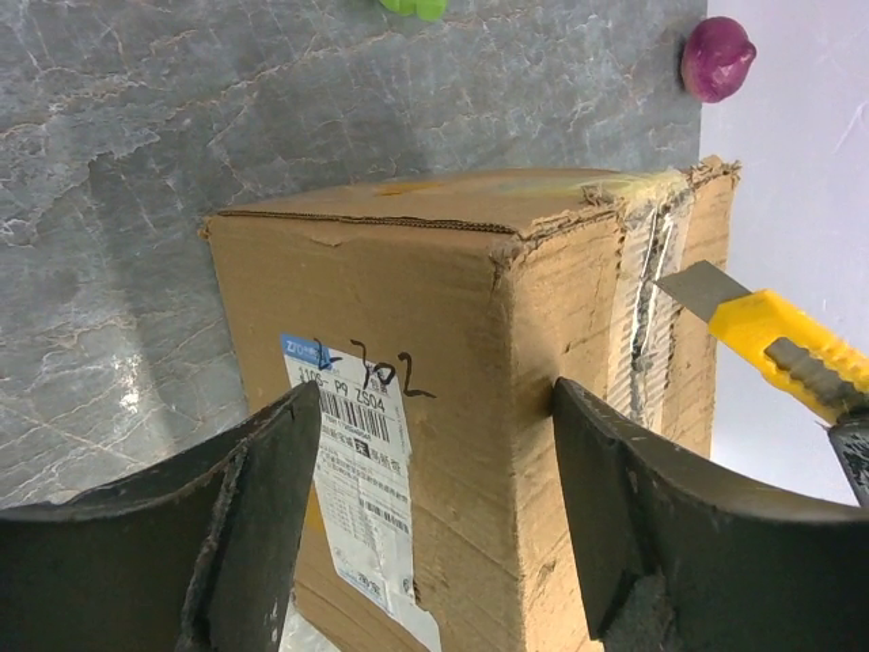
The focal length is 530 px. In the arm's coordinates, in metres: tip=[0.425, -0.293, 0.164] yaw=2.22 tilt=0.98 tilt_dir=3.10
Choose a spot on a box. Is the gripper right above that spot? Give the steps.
Box: pixel (436, 299)
Where the gripper would land: (434, 396)
Gap right in the image ≈ -0.004 m
Gap up in the image ≈ 0.028 m
Image right, in the arm's axes = (cos(yaw), sin(yaw)) = (cos(2.22), sin(2.22)) = (-0.605, 0.797)
Image up, in the arm's axes = (-sin(yaw), cos(yaw)) = (-0.797, -0.605)
Move = gap right × image right + gap up × image up = -0.004 × (-0.605, 0.797) + 0.028 × (-0.797, -0.605) = (-0.020, -0.020) m
Target = tip + move = (0.425, -0.293) + (-0.020, -0.020) = (0.405, -0.313) m
Length of the move = √((-0.020)² + (-0.020)²) = 0.028 m
Lined up (within 0.02 m)? 0.028 ≥ 0.02, so no
